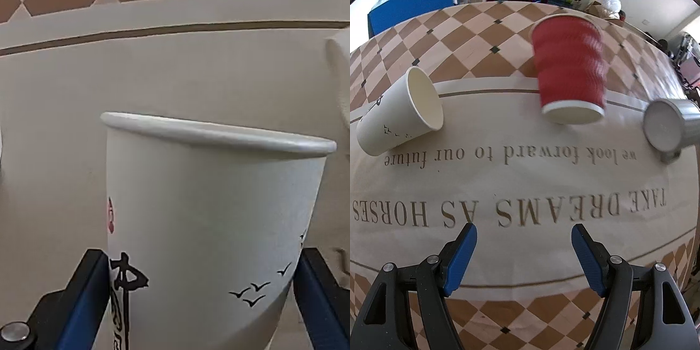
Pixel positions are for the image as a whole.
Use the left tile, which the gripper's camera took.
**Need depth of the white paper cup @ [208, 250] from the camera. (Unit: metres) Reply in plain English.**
The estimated depth of the white paper cup @ [208, 250] from the camera is 0.084 m.

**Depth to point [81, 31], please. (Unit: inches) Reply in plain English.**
The depth of point [81, 31] is 8.7 in.

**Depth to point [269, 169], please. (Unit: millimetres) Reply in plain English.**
The estimated depth of point [269, 169] from the camera is 79 mm.

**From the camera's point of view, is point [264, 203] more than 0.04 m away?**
yes

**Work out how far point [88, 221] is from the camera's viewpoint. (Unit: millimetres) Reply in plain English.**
From the viewpoint of this photo, point [88, 221] is 211 mm away.

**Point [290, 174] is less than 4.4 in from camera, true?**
yes

